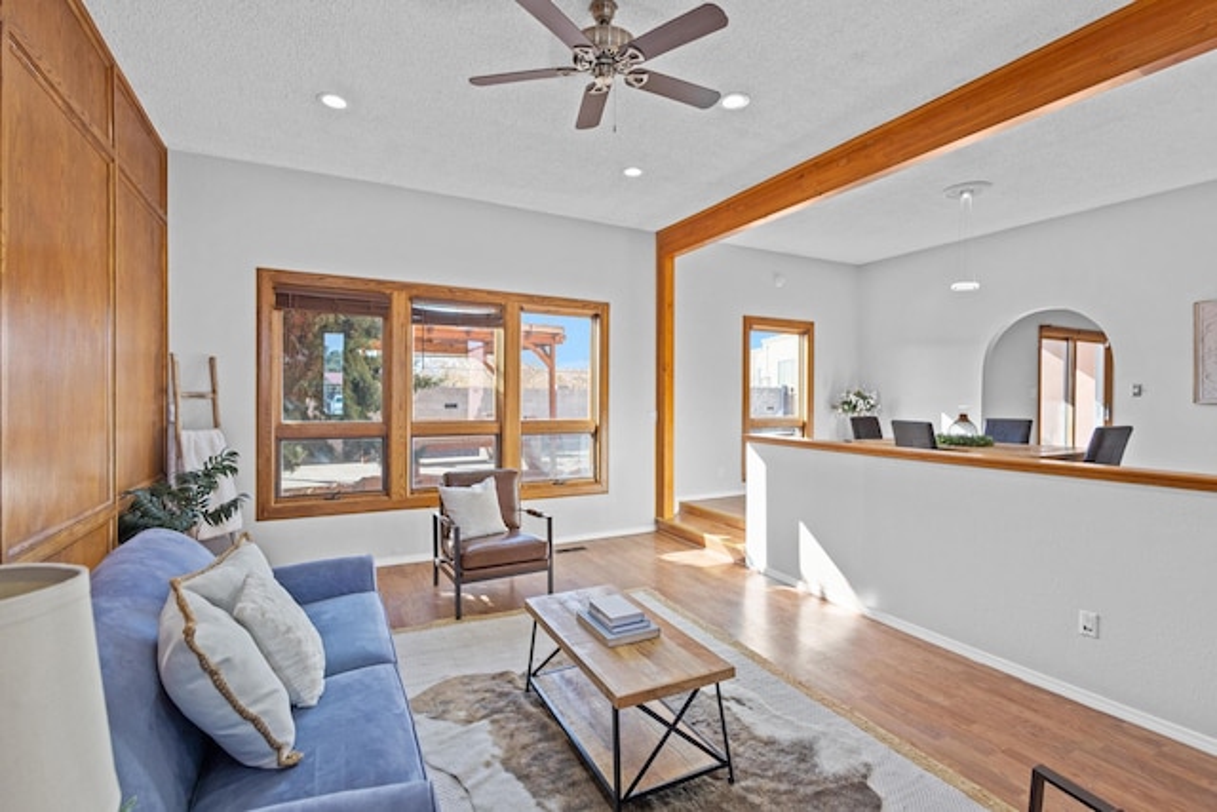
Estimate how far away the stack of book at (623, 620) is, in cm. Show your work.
Opposite edges: (591, 594), (645, 640)
Physical size: about 28.4 cm
Size in the image = sqrt((645 - 591)^2 + (640 - 594)^2) = 71 px
Focal length: about 580 px
Distance = focal length * physical size / size in the image = 580 * 28.4 / 71 = 232.0 cm
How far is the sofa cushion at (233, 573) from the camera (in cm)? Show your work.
Opposite edges: (183, 588), (249, 537)
Physical size: about 26.2 cm
Size in the image = sqrt((249 - 183)^2 + (588 - 537)^2) = 83 px
Distance = focal length * physical size / size in the image = 580 * 26.2 / 83 = 183.1 cm
